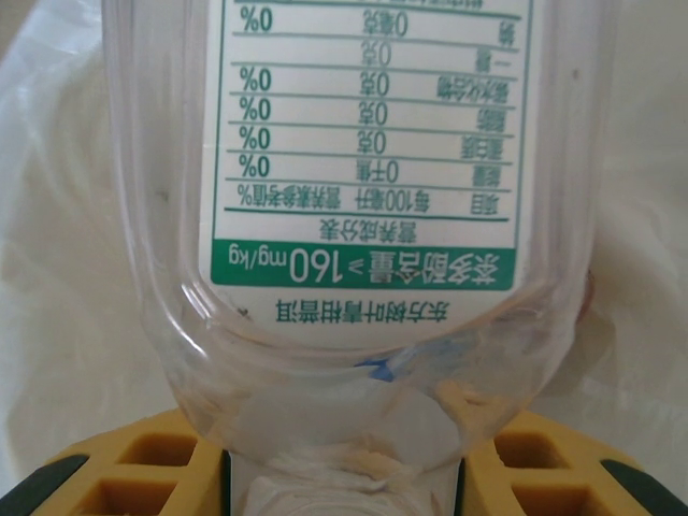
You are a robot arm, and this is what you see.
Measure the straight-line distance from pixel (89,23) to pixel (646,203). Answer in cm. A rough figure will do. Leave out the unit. 25
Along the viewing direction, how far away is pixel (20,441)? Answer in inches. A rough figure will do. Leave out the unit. 5
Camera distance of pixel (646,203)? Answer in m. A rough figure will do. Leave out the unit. 0.20
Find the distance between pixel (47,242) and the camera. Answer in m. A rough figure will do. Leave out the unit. 0.14
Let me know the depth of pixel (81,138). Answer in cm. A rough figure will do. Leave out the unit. 15
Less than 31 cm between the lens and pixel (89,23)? Yes
